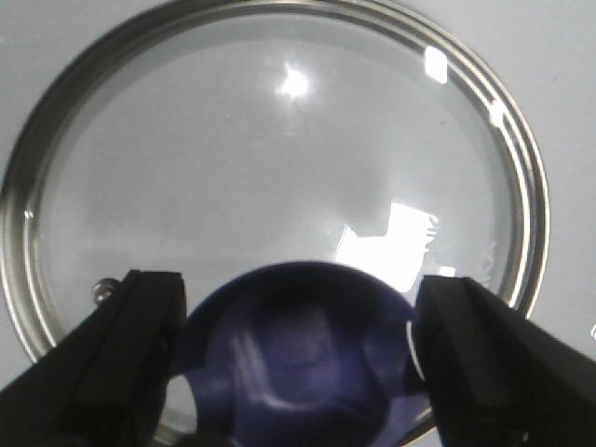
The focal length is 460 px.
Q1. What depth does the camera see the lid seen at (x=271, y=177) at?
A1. 5.8 in

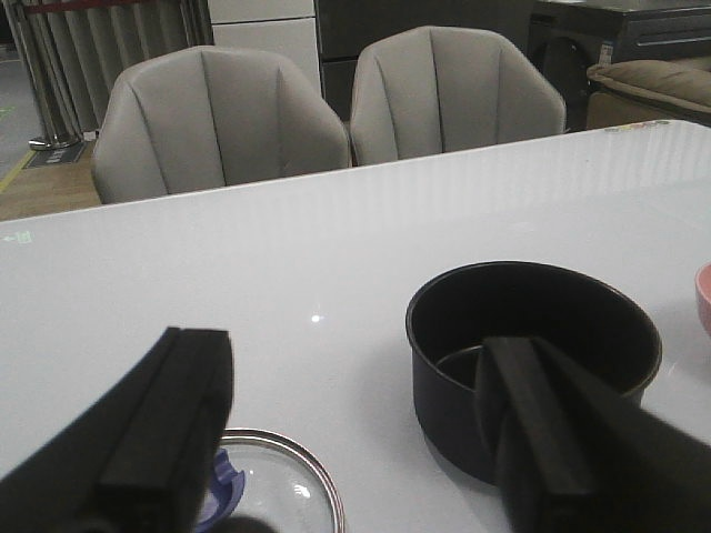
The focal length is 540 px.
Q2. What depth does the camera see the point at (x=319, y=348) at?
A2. 20.1 in

